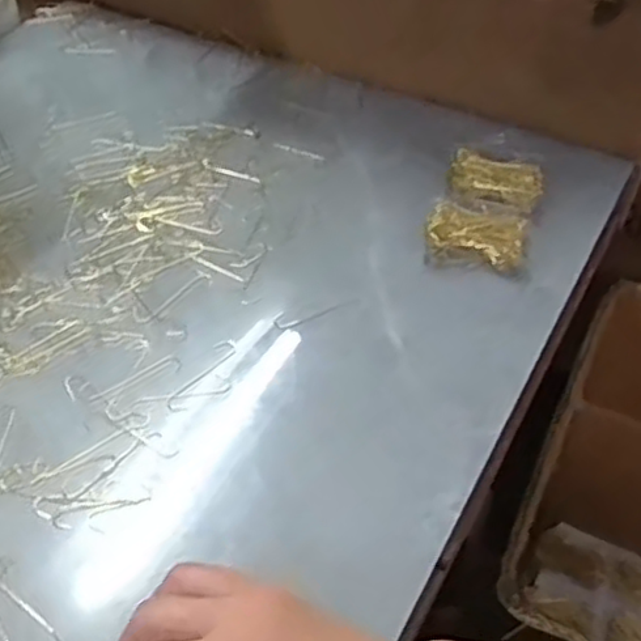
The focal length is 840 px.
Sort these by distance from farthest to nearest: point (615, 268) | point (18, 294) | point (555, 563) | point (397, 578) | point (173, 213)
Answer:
point (555, 563) > point (615, 268) > point (173, 213) > point (18, 294) > point (397, 578)

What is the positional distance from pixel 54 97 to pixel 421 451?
50.4 cm

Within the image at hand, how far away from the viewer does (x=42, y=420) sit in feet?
1.615

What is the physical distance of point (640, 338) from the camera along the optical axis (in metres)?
0.750

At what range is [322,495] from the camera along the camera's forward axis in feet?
1.519

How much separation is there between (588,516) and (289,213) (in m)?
0.512

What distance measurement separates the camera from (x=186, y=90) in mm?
783

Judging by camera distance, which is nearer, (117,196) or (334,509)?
(334,509)

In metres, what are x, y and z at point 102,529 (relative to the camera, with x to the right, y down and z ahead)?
(-0.116, 0.111, 0.442)

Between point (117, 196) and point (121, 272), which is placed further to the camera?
point (117, 196)

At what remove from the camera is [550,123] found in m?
0.763

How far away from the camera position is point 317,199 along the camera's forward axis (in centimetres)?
65.2

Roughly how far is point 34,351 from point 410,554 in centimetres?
27.1

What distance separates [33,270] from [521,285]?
1.134 feet

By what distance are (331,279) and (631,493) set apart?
470 mm

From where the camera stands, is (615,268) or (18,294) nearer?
(18,294)

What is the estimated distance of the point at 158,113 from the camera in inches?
29.82

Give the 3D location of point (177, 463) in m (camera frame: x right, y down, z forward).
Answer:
(-0.081, 0.081, 0.474)

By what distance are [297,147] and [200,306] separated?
0.672ft

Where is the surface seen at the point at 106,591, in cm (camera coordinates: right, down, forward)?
(-10.7, 13.5, 41.4)

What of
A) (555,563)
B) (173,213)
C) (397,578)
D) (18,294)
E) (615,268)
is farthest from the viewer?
(555,563)

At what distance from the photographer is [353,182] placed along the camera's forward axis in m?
0.665

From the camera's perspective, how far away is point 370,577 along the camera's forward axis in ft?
1.397
